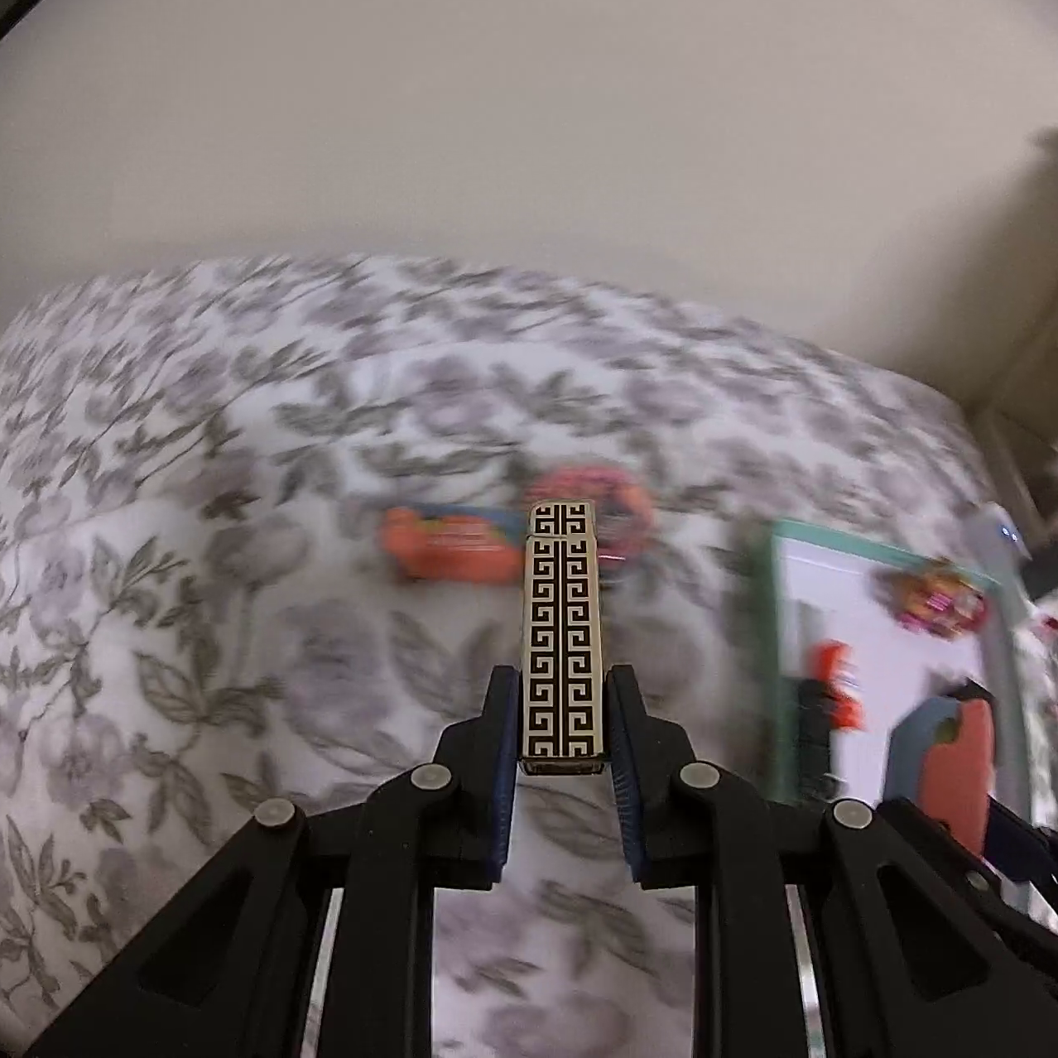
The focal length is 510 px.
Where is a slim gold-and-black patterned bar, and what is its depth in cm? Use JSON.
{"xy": [564, 636], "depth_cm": 12.3}
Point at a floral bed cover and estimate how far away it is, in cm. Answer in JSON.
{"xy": [145, 611], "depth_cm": 21.7}
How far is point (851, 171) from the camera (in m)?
0.311
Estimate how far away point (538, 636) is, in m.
0.123
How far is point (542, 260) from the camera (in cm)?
42.6
